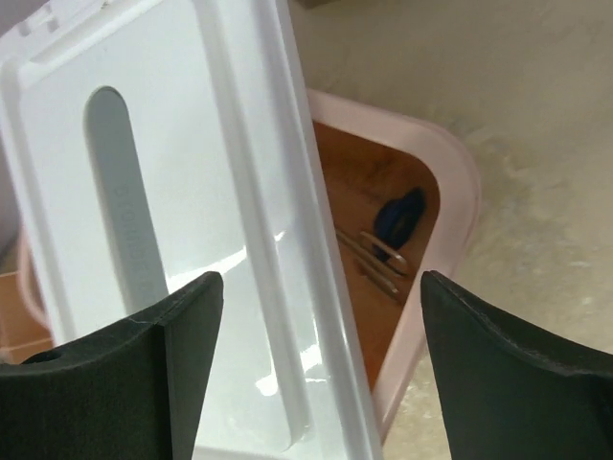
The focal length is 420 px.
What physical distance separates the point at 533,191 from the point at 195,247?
0.700ft

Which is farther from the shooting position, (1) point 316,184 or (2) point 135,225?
(2) point 135,225

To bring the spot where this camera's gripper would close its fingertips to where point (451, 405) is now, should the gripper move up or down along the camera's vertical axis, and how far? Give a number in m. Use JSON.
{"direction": "down", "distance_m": 0.031}

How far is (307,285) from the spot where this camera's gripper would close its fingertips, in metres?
0.029

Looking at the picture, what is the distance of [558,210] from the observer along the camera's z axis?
258mm

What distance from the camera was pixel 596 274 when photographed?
25.2cm

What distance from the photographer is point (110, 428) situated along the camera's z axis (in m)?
0.073

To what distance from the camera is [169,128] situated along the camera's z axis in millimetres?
201

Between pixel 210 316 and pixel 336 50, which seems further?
pixel 336 50

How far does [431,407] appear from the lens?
322mm

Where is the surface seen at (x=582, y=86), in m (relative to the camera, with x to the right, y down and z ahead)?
(0.167, -0.087, 0.243)

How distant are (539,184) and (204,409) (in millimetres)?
241

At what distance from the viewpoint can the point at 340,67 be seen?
12.71 inches

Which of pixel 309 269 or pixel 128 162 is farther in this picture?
pixel 128 162

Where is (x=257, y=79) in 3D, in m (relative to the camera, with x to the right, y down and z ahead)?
(-0.020, -0.062, 0.174)

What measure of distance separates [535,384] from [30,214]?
30.1 centimetres

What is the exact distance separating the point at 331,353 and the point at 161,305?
90mm

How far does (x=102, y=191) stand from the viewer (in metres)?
0.235

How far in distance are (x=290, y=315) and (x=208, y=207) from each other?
6.4 centimetres

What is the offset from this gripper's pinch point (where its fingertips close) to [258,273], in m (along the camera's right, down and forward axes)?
(-0.027, 0.002, 0.038)

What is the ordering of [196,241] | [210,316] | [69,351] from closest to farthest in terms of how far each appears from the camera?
1. [69,351]
2. [210,316]
3. [196,241]

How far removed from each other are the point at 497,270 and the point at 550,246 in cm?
3.7

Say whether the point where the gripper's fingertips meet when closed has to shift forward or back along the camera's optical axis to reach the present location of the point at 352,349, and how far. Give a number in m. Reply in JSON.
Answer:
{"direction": "forward", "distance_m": 0.029}

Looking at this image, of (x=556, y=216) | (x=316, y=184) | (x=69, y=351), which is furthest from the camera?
(x=556, y=216)

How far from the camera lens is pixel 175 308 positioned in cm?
10.8

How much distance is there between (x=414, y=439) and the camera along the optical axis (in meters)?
0.335

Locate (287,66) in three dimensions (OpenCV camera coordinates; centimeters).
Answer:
(-0.8, -6.7, 17.3)
